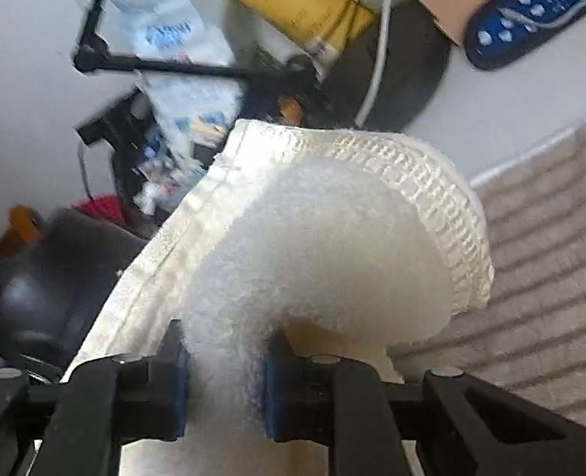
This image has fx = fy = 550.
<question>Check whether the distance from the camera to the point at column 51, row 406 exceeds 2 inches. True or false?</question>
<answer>true</answer>
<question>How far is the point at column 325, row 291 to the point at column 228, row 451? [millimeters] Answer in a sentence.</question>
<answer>The segment joining the point at column 325, row 291 and the point at column 228, row 451 has a length of 42 millimeters.</answer>
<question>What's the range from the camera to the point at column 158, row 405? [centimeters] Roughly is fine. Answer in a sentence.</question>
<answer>The z-distance from the camera to the point at column 158, row 405 is 9 centimeters.</answer>
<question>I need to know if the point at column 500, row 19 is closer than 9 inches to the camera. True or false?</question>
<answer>false</answer>
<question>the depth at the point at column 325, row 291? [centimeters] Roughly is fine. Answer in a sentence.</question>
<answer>The distance between the lens and the point at column 325, row 291 is 13 centimeters.</answer>
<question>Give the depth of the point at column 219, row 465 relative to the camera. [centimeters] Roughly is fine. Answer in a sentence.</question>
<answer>Measured from the camera, the point at column 219, row 465 is 11 centimeters away.</answer>
